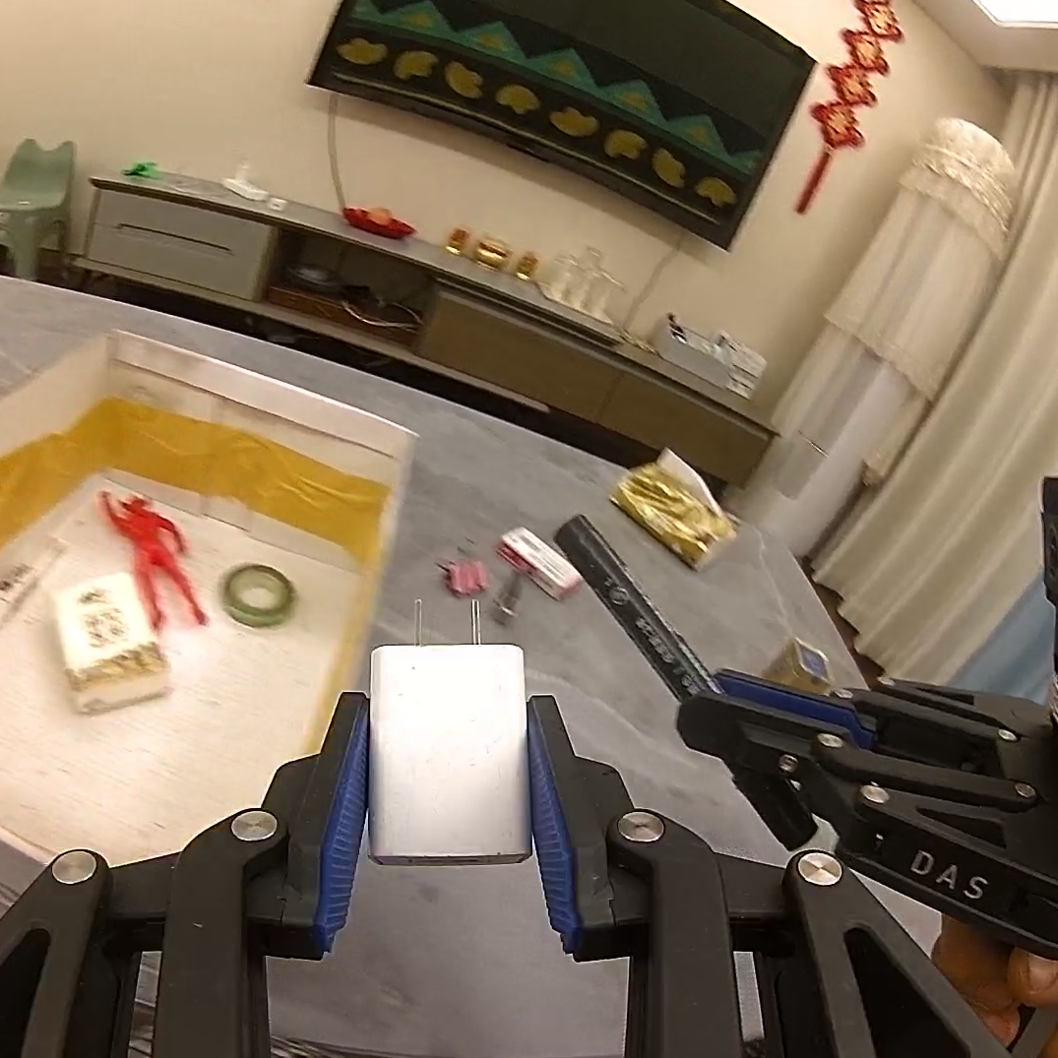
Q1. If this camera image were flipped horizontally once, which side of the white USB charger plug would the white-and-gold packet located at x=107, y=641 be on: left or right?
A1. right

Q2. If someone pokes the left side of the white USB charger plug from the camera's perspective, does it slide closer or farther with respect to the green tape roll?
A2. farther

Q3. If the green tape roll and the white USB charger plug were slid sideways until both sat on one line of sight from the camera, which would be hidden behind the other, the green tape roll or the white USB charger plug?
A3. the green tape roll

Q4. Which side edge of the image is the white-and-gold packet located at x=107, y=641 close to, right or left?
A4. left

Q5. A laser rangefinder at the camera fires one pulse that strikes both the white USB charger plug and the white-and-gold packet located at x=107, y=641. Does the reflection off the white USB charger plug come back later?
A5. no

Q6. If this picture were projected onto a translucent screen, which side would the green tape roll be on for someone watching from behind it: right or left?
A6. right

